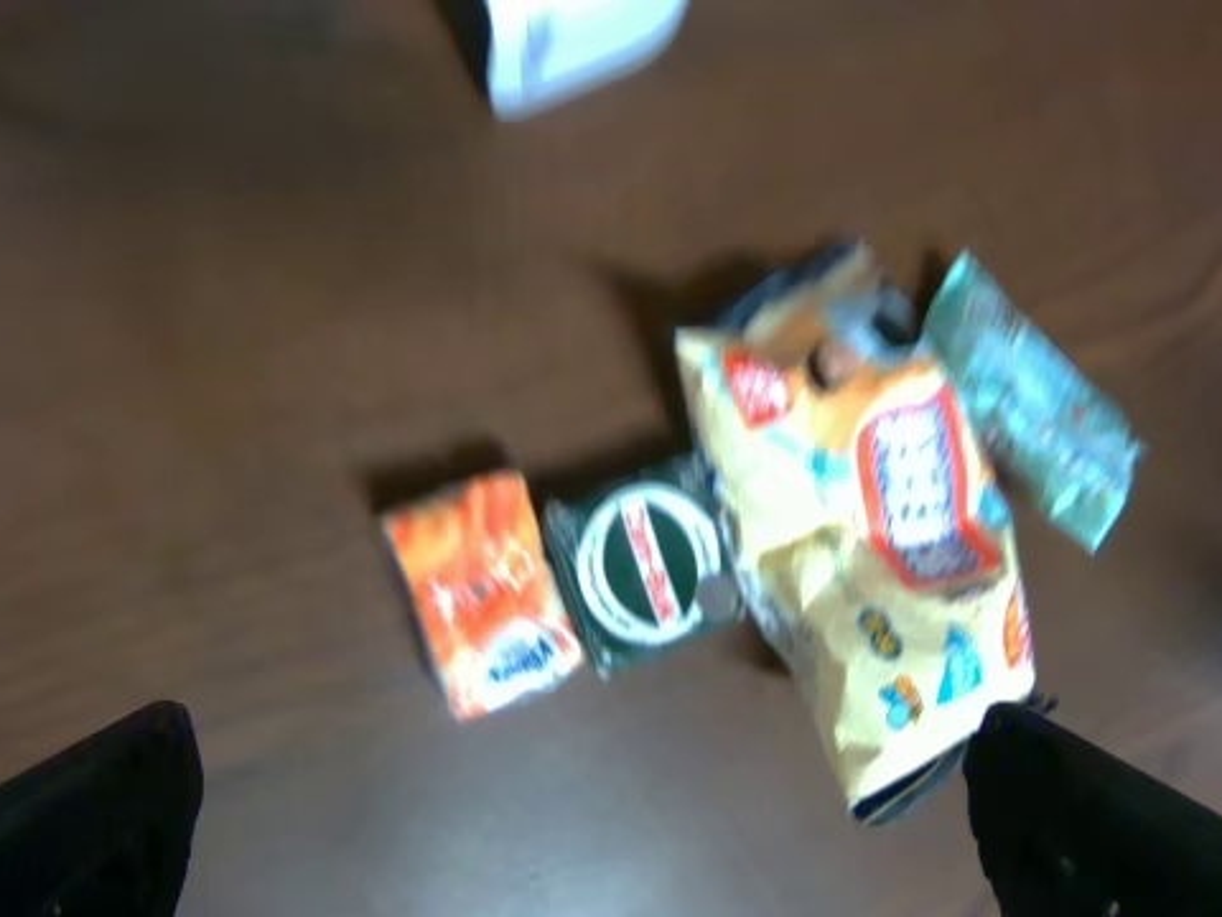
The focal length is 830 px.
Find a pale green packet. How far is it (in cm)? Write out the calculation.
Position in the image: (1055, 429)
Endpoints: (933, 307), (1124, 505)
Size in the image = √((1124 − 933)² + (505 − 307)²) = 275 px
Real size ≈ 11.3 cm
Distance from the camera = focal length × real size / size in the image = 830 × 11.3 / 275 = 34.1 cm
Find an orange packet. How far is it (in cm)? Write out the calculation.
Position in the image: (464, 538)
Endpoints: (449, 490), (522, 696)
Size in the image = √((522 − 449)² + (696 − 490)²) = 219 px
Real size ≈ 7.5 cm
Distance from the camera = focal length × real size / size in the image = 830 × 7.5 / 219 = 28.4 cm
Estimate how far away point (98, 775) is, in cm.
7.9
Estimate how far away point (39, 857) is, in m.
0.071
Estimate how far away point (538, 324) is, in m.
0.322
